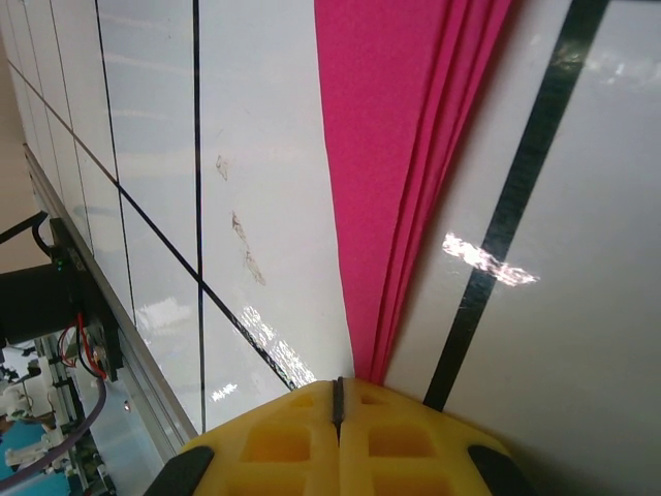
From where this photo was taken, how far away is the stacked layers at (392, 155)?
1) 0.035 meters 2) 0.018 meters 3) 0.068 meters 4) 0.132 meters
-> 3
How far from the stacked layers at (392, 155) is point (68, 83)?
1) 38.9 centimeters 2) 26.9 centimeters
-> 2
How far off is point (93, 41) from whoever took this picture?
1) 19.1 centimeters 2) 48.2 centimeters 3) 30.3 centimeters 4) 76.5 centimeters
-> 1
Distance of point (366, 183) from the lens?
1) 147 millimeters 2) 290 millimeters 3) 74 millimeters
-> 3
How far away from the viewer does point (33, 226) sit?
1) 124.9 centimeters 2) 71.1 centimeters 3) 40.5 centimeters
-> 3
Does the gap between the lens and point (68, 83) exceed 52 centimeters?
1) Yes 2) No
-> 2
